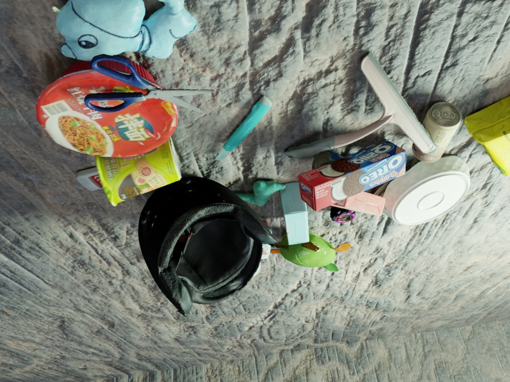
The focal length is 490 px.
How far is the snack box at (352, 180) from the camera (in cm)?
90.7
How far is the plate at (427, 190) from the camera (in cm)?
107.6
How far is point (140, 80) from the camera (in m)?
0.626
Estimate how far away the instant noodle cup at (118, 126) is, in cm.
70.2
